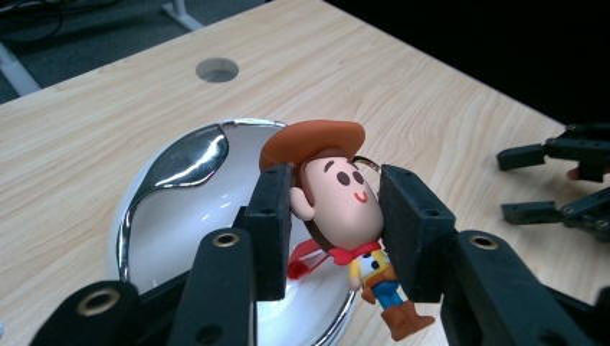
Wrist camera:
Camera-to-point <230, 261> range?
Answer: 0.065 meters
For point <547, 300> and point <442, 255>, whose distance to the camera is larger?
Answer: point <442, 255>
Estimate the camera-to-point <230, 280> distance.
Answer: 0.060 meters
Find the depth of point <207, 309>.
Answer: 0.053 meters
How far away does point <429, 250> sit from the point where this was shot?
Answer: 0.080 meters
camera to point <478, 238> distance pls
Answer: 0.073 meters
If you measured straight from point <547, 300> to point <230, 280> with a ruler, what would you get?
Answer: 0.058 meters
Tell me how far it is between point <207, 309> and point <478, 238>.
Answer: 0.061 meters
